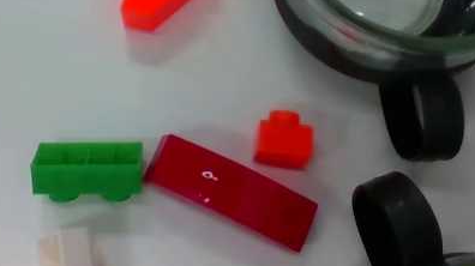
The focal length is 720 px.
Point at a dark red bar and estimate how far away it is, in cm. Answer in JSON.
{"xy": [215, 182], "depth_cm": 20.8}
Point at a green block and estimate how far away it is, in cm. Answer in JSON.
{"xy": [67, 170], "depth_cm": 20.5}
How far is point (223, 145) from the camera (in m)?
0.22
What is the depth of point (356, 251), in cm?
21.0
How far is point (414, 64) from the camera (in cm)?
19.7
